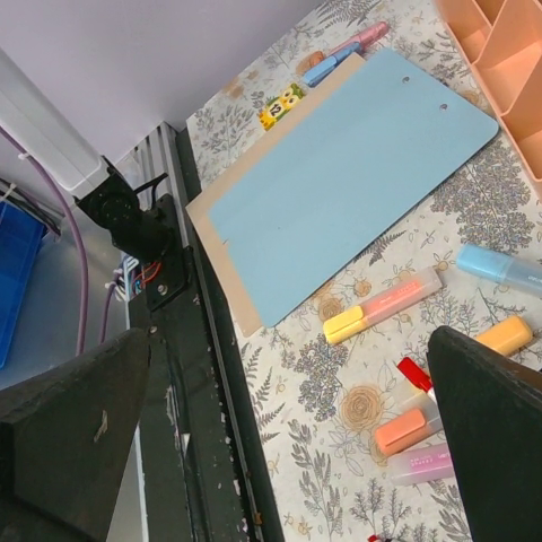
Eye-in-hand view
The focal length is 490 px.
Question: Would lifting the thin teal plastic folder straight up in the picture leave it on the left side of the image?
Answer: No

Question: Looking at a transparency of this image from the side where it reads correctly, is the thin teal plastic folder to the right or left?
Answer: Right

